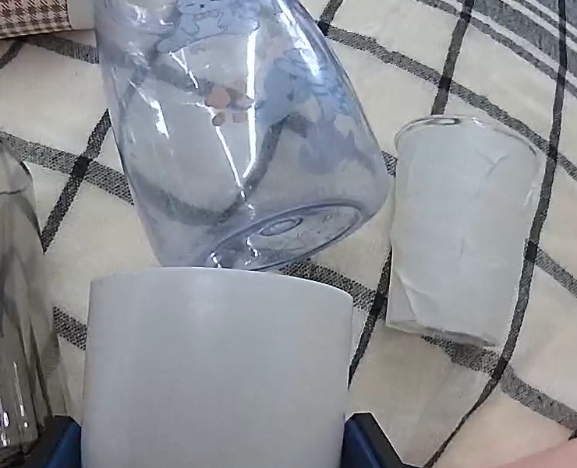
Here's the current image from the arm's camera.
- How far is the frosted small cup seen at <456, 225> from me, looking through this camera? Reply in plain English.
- From where the picture was taken, the frosted small cup seen at <456, 225> is about 13.7 cm away.
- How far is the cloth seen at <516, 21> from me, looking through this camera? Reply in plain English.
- From where the picture was taken, the cloth seen at <516, 21> is about 22.8 cm away.
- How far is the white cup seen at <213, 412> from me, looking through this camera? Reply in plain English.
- From where the picture was taken, the white cup seen at <213, 412> is about 8.4 cm away.
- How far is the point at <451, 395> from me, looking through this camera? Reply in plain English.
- From where the picture was taken, the point at <451, 395> is about 15.7 cm away.
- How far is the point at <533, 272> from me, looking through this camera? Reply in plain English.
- From where the picture was taken, the point at <533, 272> is about 17.9 cm away.
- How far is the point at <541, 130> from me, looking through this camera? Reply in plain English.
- From where the picture was taken, the point at <541, 130> is about 20.4 cm away.
